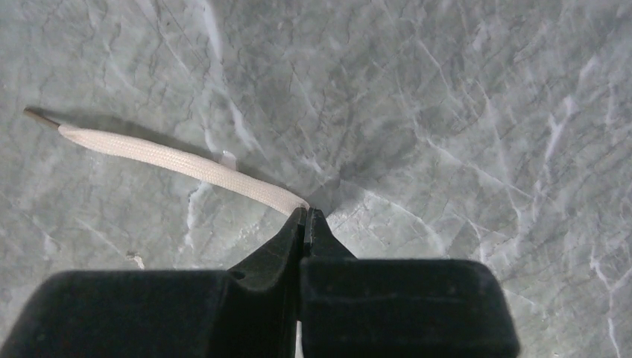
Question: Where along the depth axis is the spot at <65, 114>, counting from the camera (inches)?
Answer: 5.3 in

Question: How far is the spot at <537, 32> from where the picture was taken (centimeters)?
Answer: 11.8 cm

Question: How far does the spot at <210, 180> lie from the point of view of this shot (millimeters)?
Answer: 144 mm

